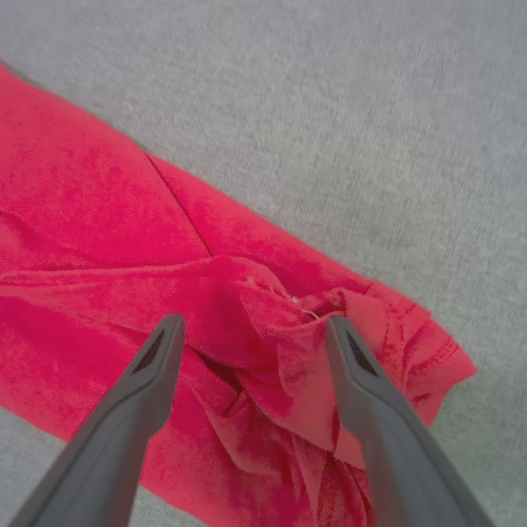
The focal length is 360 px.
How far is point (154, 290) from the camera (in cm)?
14.5
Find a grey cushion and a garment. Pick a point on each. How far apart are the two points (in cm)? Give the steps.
Grey cushion: pixel (473, 140), depth ~ 16.8 cm
Garment: pixel (5, 240), depth ~ 15.7 cm
Gap in the image plane ~ 21.9 cm
Depth gap = 16.8 - 15.7 = 1.1 cm
Straight-line distance = sqrt(gap in the image plane**2 + depth gap**2) = sqrt(21.9**2 + 1.1**2) = 21.9 cm
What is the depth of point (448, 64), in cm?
18.0
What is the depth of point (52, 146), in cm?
16.2
